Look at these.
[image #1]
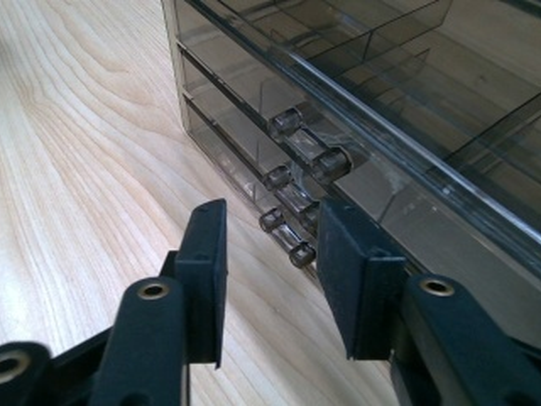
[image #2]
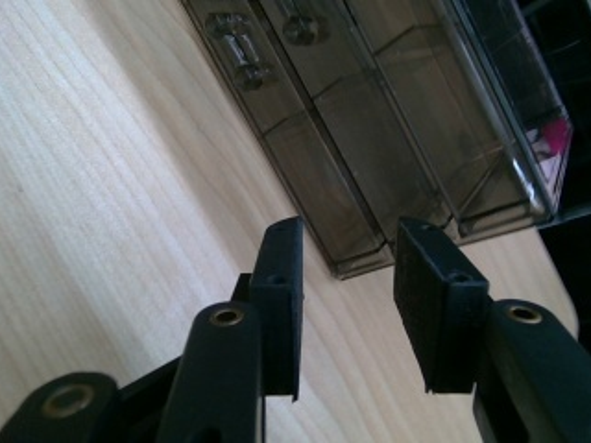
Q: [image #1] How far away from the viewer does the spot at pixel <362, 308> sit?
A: 0.077 metres
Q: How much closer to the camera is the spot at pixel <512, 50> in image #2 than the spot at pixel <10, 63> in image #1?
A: 0.069 metres
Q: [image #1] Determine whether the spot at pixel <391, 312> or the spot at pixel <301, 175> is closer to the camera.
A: the spot at pixel <391, 312>
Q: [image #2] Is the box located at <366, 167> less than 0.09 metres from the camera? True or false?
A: false
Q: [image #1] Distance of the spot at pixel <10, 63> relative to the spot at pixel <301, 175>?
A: 0.291 metres
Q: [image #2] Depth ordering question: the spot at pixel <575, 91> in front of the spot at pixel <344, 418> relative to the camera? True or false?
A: false
